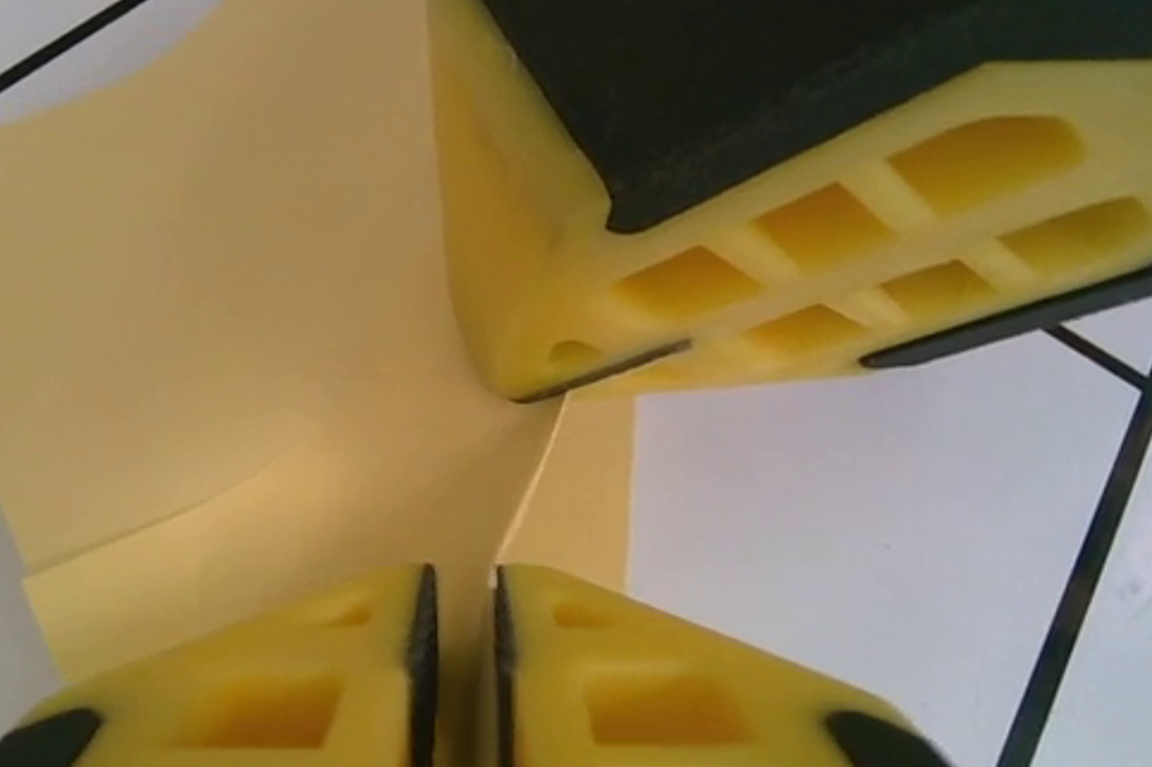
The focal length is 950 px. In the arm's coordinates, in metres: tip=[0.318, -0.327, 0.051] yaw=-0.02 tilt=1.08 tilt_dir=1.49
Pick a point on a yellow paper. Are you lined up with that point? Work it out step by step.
Yellow paper: at (180, 271)
Spot straight below the gripper: (427, 695)
Error right in the image ≈ -0.043 m
Error up in the image ≈ 0.065 m
Image right, in the arm's axes = (cos(yaw), sin(yaw)) = (cos(-0.02), sin(-0.02)) = (1.000, -0.020)
Image up, in the arm's axes = (-sin(yaw), cos(yaw)) = (0.020, 1.000)
Move = error right * image right + error up * image up = -0.043 * (1.000, -0.020) + 0.065 * (0.020, 1.000) = (-0.042, 0.066) m
New position = tip + move = (0.318, -0.327) + (-0.042, 0.066) = (0.276, -0.261) m
Length of the move = sqrt((-0.042)^2 + 0.066^2) = 0.078 m
Lined up (within 0.02 m)? 0.078 >= 0.02, so no
